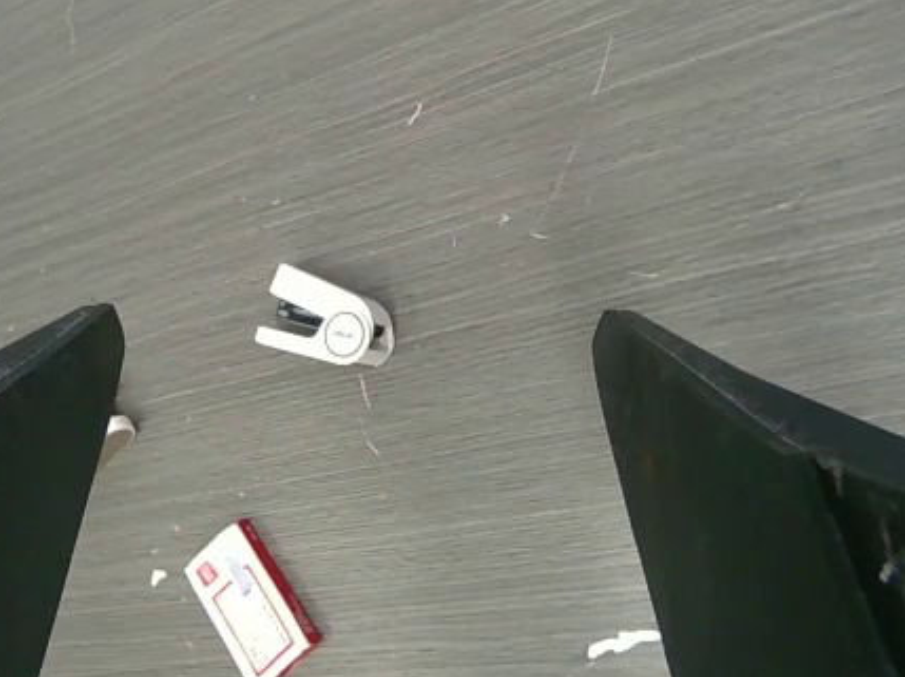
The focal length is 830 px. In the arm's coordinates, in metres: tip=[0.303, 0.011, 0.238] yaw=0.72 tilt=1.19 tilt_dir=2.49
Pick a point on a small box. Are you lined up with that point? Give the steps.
Small box: pixel (243, 591)
Where the gripper would land if it went straight down: (610, 395)
Gap right in the image ≈ -0.179 m
Gap up in the image ≈ -0.088 m
Image right, in the arm's axes = (cos(yaw), sin(yaw)) = (cos(0.72), sin(0.72)) = (0.752, 0.659)
Image up, in the arm's axes = (-sin(yaw), cos(yaw)) = (-0.659, 0.752)
Move = gap right · image right + gap up · image up = -0.179 · (0.752, 0.659) + (-0.088) · (-0.659, 0.752) = (-0.077, -0.184) m
Goal = tip + move = (0.303, 0.011) + (-0.077, -0.184) = (0.226, -0.173) m
Length of the move = √((-0.077)² + (-0.184)²) = 0.199 m
Lined up (within 0.02 m)? 0.199 ≥ 0.02, so no
